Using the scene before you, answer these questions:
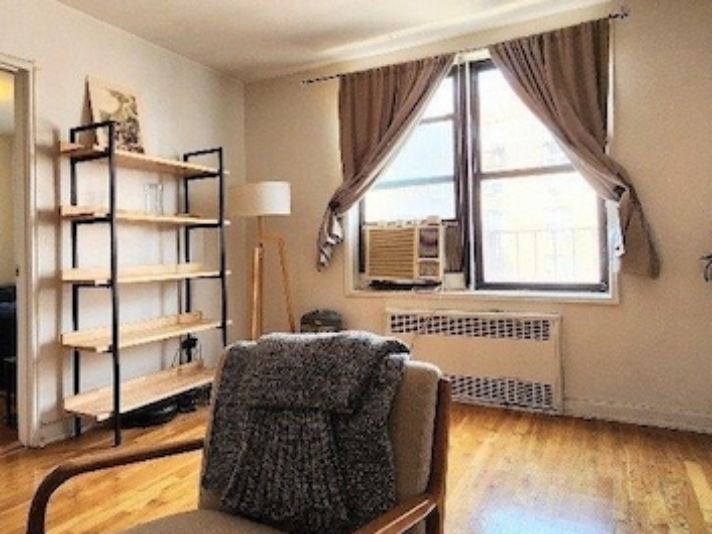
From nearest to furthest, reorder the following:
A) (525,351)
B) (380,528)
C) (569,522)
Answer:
(380,528)
(569,522)
(525,351)

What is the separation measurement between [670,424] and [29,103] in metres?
4.17

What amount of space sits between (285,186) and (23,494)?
2523mm

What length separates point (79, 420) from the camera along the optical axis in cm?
332

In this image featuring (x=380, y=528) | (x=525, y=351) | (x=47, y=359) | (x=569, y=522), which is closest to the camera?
(x=380, y=528)

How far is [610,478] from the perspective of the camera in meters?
2.88

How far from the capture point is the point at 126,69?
3.60m

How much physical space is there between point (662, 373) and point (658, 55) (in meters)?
1.88

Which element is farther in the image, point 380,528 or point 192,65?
point 192,65

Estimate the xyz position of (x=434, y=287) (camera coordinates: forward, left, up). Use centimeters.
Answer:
(423, -53, -14)

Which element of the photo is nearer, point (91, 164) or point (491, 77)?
point (91, 164)

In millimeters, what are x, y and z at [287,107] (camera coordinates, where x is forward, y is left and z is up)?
(4648, 606, 1351)

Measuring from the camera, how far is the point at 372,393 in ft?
4.46

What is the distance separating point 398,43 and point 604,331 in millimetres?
2421

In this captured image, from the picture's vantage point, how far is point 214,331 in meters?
4.52

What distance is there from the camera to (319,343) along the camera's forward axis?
4.84 feet

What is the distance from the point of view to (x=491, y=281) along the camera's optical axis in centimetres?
419

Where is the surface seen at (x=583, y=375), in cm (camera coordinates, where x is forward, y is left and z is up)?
(386, -139, -68)

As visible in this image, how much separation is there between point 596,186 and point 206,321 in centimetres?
272

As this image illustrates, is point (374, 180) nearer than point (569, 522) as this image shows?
No

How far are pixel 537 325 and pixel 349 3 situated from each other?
2390 millimetres

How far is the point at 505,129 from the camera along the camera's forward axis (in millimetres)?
4082

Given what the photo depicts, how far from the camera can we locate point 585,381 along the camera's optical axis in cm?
386
